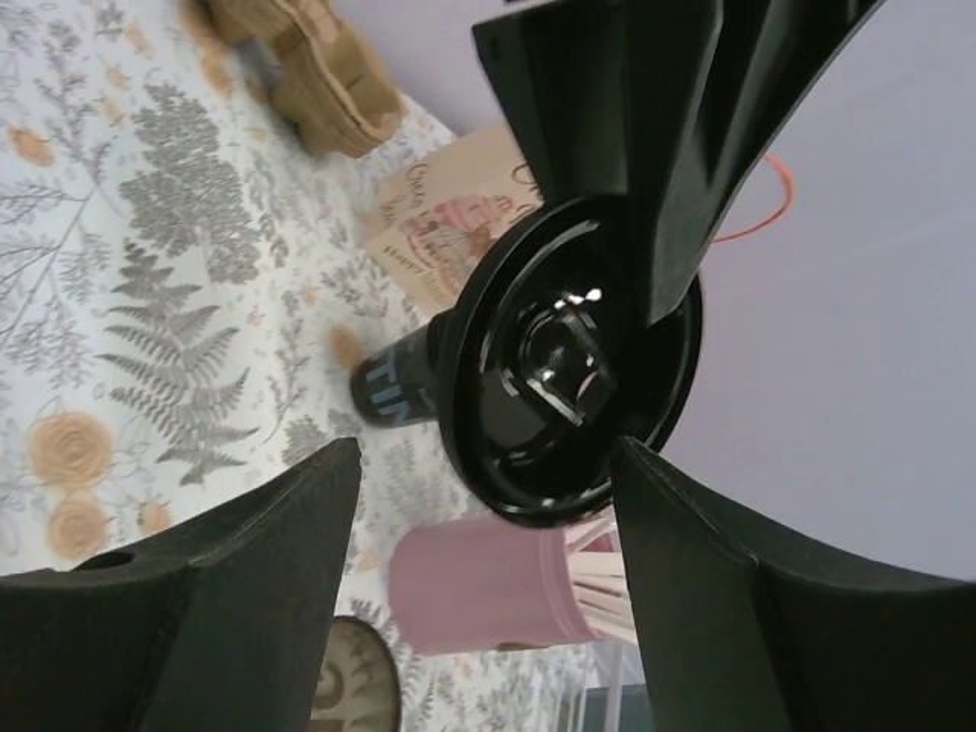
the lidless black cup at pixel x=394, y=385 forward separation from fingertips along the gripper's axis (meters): 0.22
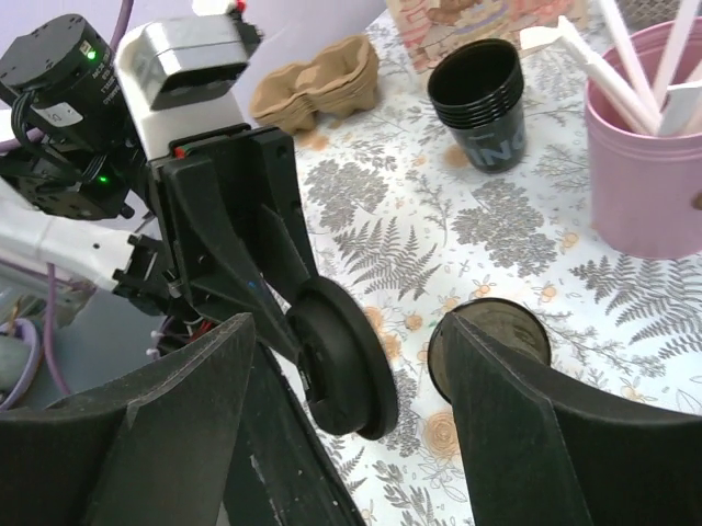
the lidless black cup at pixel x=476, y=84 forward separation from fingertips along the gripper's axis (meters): 0.36
